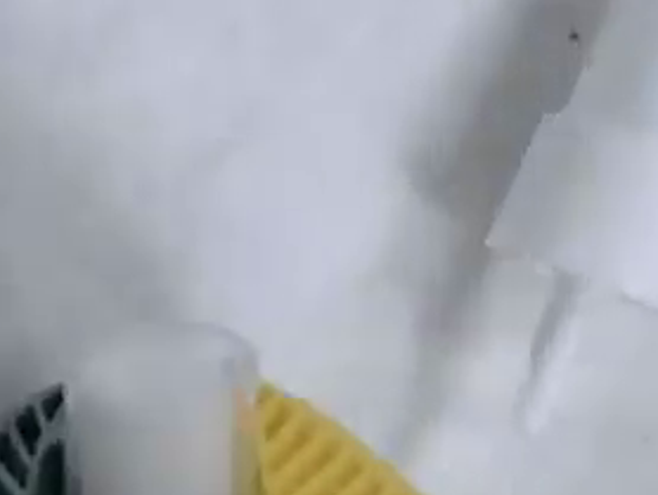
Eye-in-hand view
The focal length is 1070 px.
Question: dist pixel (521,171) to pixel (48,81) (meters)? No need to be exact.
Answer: 0.06m

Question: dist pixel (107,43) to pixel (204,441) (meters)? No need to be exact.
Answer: 0.05m

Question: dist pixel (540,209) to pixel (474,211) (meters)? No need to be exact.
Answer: 0.01m

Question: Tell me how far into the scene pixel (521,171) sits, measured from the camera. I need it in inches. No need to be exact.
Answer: 5in

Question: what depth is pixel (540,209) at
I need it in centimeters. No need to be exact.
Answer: 13cm

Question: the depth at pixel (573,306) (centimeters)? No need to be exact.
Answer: 14cm

